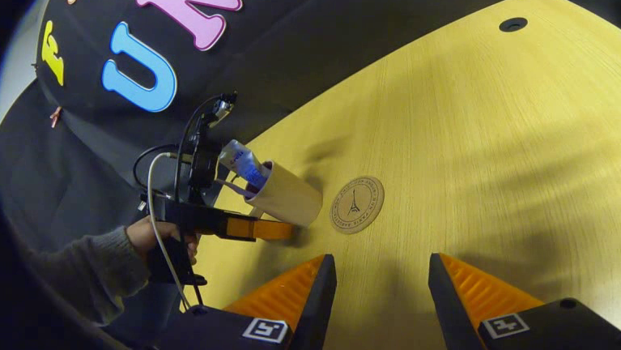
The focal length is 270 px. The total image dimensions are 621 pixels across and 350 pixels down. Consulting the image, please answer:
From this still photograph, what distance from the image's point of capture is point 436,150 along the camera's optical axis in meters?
0.272

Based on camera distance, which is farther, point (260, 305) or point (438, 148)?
point (438, 148)

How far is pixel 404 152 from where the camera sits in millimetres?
314

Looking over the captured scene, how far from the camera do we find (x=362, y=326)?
0.222 meters

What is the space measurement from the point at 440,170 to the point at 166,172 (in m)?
1.131

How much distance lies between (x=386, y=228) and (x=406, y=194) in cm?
4.9

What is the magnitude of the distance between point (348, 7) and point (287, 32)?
14.8cm

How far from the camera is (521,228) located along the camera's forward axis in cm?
15.4

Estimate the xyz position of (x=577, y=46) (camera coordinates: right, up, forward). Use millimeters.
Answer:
(312, 172, 148)

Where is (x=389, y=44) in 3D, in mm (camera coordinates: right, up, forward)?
(160, 321, 480)

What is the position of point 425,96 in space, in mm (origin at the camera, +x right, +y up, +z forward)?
(166, 130, 340)

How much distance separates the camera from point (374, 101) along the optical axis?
441 mm

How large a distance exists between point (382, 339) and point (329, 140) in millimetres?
384

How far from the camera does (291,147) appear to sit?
0.607 metres

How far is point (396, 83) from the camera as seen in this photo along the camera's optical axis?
1.381 feet

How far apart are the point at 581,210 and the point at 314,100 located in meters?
0.645

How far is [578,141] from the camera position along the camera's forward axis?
0.439 ft

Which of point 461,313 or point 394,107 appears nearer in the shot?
point 461,313

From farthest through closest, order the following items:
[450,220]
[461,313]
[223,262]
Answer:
1. [223,262]
2. [450,220]
3. [461,313]

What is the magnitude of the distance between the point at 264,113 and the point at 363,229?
1.859 feet

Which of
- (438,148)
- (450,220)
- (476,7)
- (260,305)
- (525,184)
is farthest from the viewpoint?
(476,7)

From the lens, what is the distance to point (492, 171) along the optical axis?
7.92 inches

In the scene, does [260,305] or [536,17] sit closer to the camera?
[260,305]
